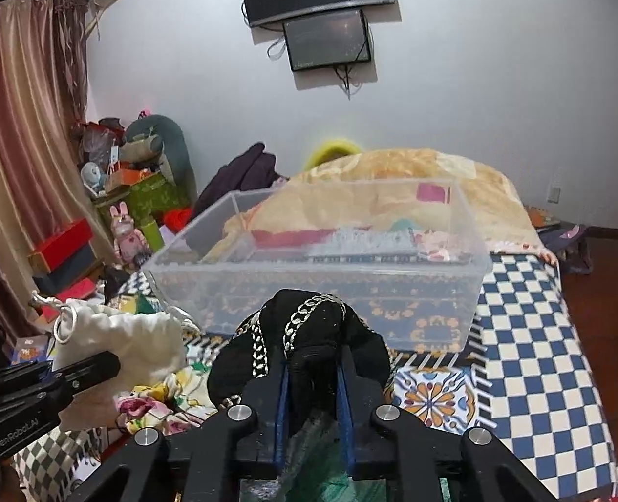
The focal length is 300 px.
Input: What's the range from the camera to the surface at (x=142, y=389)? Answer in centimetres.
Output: 16 centimetres
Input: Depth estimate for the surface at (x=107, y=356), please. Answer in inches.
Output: 6 inches
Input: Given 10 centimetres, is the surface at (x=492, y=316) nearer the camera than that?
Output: No
